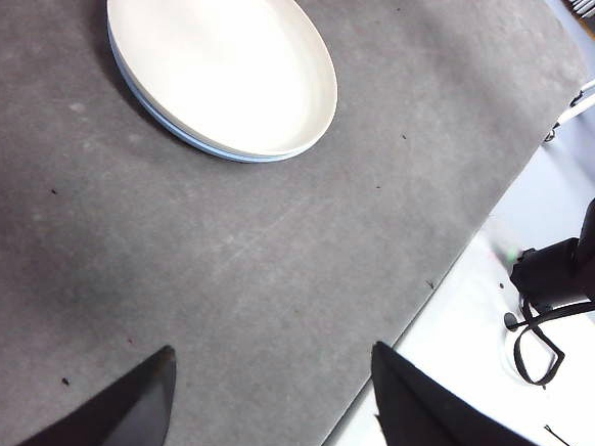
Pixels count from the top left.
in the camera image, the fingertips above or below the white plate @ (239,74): below
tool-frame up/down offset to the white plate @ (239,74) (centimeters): up: 6.9
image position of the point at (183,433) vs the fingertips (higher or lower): lower
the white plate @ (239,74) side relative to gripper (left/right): left
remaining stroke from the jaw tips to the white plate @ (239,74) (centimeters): 33.4
